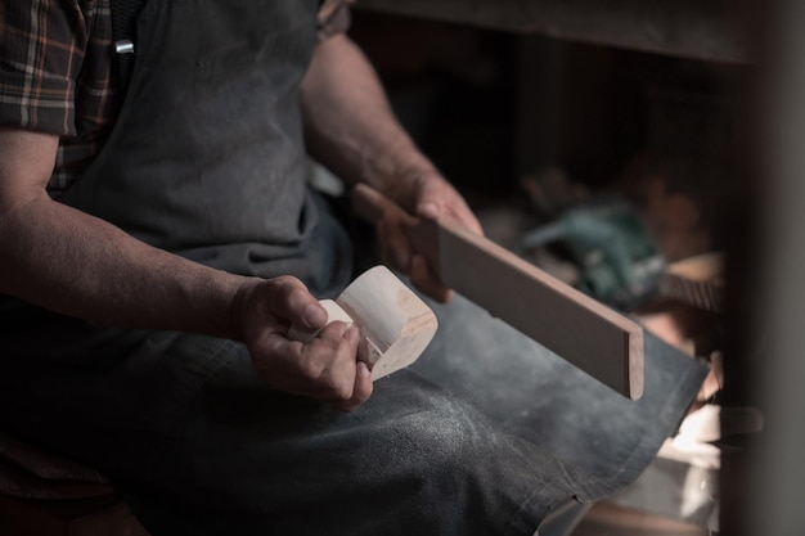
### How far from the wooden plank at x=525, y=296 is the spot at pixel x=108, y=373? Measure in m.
0.42 meters

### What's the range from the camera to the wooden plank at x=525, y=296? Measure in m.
1.72 meters

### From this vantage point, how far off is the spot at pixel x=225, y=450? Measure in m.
1.65 meters

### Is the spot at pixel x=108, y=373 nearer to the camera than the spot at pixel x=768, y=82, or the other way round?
the spot at pixel x=768, y=82

